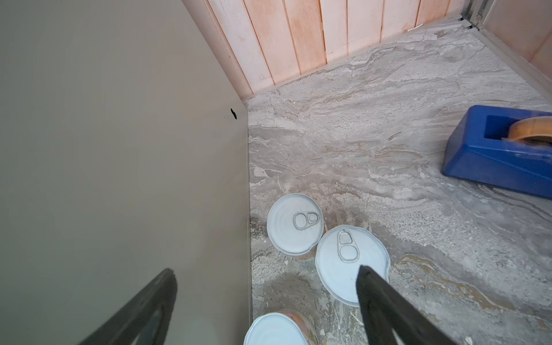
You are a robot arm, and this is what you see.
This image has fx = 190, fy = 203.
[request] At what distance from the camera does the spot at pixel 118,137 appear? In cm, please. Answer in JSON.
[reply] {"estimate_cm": 15.0}
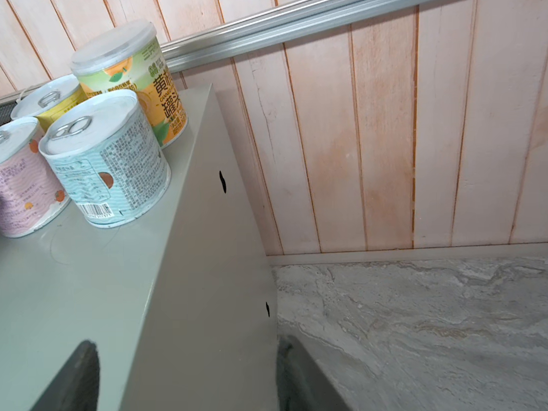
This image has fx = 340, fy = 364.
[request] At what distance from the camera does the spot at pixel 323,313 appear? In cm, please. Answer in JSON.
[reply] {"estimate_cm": 55.0}
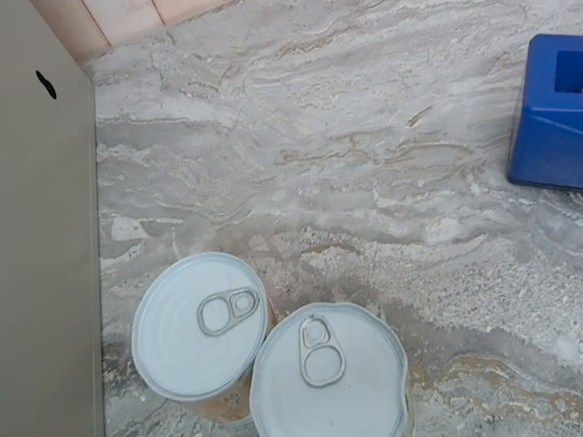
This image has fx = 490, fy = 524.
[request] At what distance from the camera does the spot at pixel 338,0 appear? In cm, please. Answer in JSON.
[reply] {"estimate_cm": 45.4}
